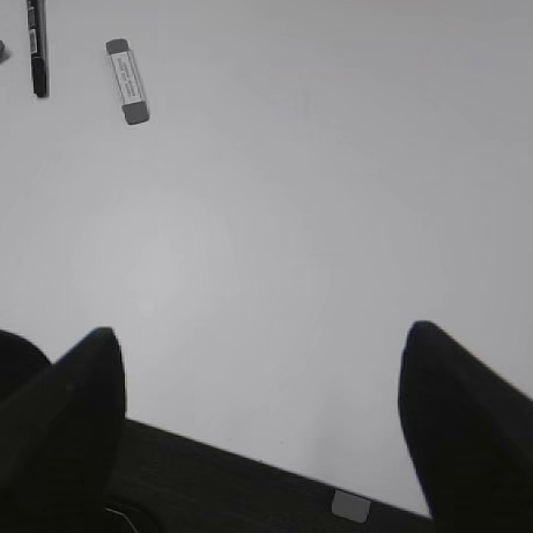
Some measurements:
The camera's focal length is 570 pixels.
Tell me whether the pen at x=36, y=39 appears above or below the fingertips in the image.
above
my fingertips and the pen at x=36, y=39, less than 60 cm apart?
yes
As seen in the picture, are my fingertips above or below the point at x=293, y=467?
above
